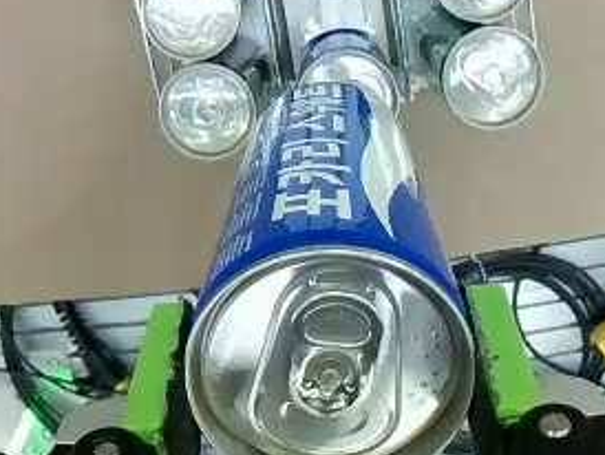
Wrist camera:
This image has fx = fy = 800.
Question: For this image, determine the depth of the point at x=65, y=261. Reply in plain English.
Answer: It's roughly 23.0 inches from the lens.

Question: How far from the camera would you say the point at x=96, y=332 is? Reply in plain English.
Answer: About 30.5 inches.

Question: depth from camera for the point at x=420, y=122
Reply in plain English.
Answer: Depth: 21.2 inches.

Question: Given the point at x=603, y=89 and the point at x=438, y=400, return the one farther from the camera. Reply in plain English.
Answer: The farther one is the point at x=603, y=89.

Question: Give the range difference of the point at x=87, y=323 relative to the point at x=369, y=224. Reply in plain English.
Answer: Approximately 24.9 inches.

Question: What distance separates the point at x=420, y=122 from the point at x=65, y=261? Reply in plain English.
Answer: Around 11.0 inches.

